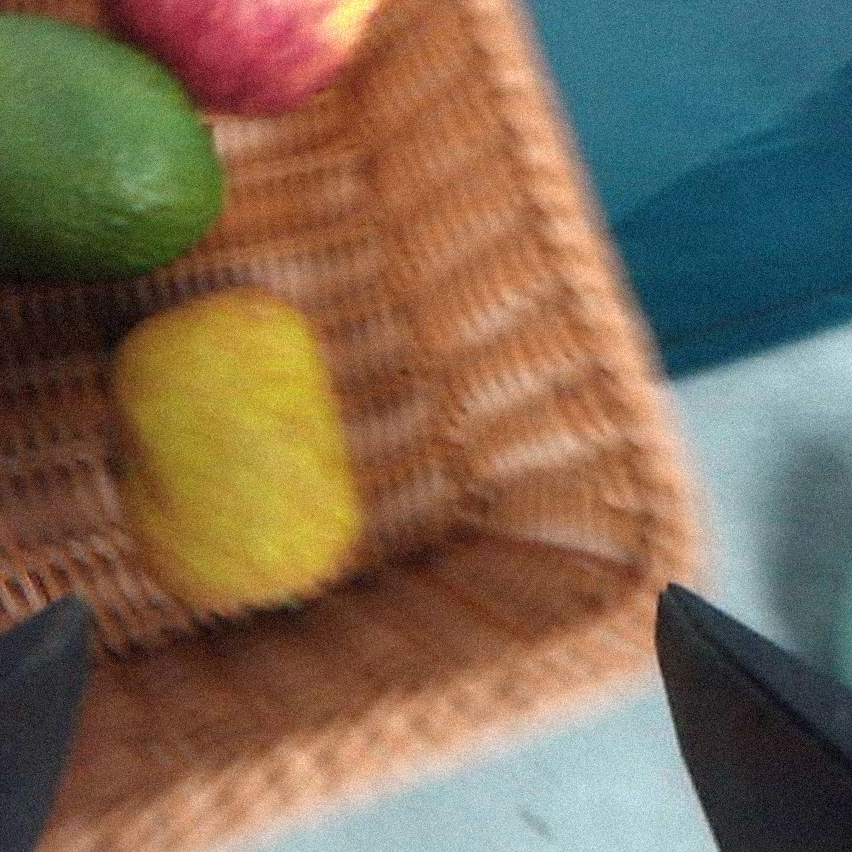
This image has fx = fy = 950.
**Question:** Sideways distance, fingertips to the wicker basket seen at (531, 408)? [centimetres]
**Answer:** 3.8 right

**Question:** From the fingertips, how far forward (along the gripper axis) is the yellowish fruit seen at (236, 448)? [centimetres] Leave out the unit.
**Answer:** 7.7

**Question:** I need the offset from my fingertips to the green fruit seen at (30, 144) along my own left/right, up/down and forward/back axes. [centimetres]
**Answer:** 7.4 left, 4.9 up and 9.9 forward

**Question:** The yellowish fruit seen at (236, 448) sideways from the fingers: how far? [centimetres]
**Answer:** 3.0 left

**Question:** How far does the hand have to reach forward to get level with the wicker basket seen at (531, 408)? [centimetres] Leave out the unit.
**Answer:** 11.9

